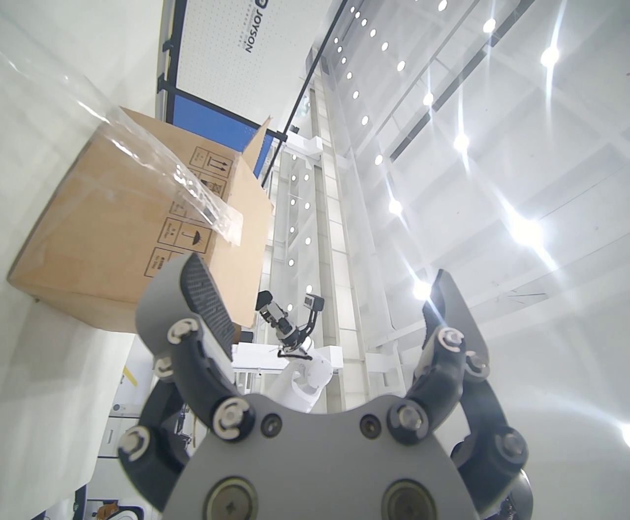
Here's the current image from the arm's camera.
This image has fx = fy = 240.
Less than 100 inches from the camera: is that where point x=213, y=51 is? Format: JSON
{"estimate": true}
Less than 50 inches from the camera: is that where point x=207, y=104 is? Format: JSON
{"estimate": false}
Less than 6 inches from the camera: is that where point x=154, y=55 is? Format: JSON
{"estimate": false}
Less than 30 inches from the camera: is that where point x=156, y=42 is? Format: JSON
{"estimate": true}
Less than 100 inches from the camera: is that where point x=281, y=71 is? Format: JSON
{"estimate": true}
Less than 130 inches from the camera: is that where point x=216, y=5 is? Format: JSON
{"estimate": true}
